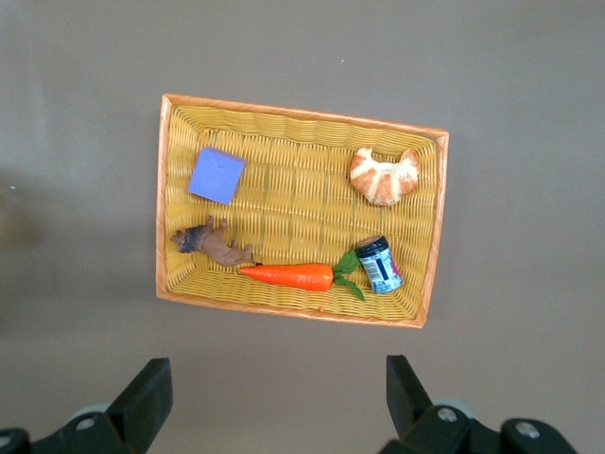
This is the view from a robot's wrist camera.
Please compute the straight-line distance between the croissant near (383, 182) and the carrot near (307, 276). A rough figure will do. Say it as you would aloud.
one hundred seventy-eight millimetres
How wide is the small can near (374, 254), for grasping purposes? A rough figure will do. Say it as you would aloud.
forty-three millimetres
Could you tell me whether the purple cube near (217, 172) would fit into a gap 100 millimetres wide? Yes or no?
yes
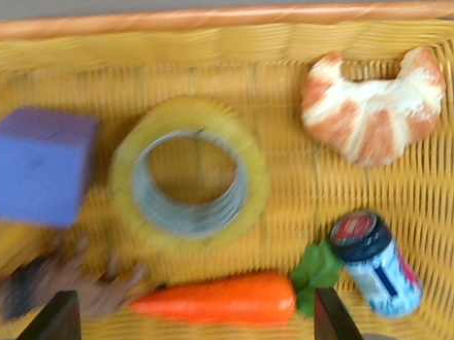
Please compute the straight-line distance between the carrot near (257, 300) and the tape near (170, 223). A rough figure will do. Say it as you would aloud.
one hundred three millimetres
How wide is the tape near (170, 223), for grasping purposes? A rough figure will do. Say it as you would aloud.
one hundred ten millimetres
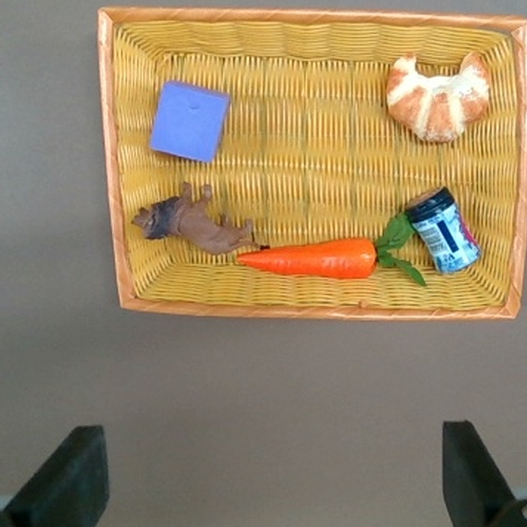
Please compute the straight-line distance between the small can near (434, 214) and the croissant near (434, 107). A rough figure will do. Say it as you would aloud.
one hundred four millimetres
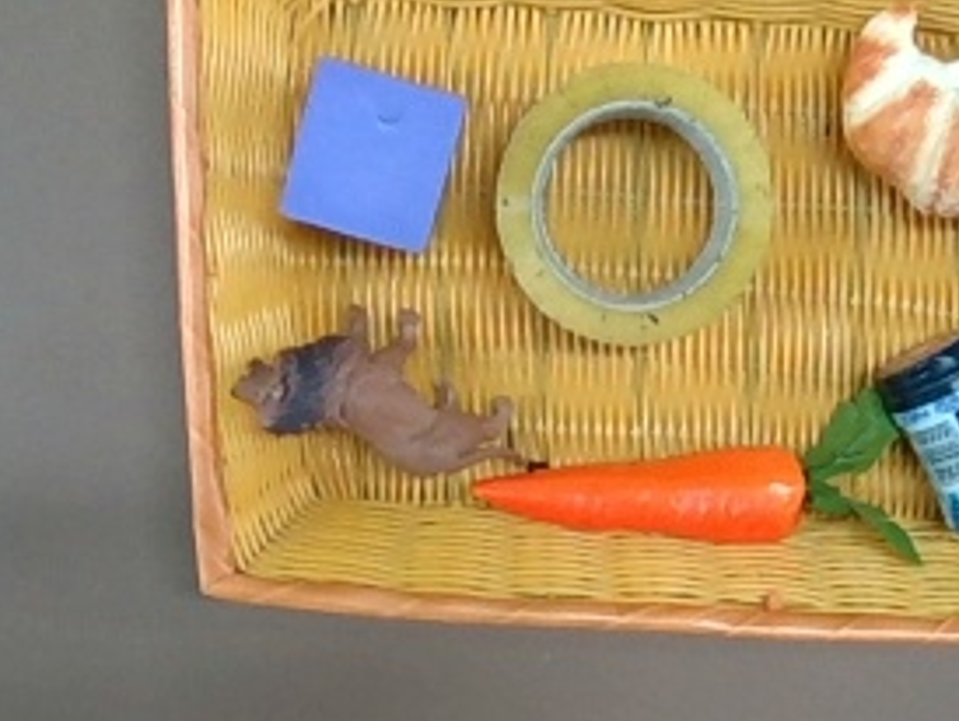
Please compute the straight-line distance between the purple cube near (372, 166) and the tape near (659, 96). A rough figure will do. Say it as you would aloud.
one hundred sixteen millimetres
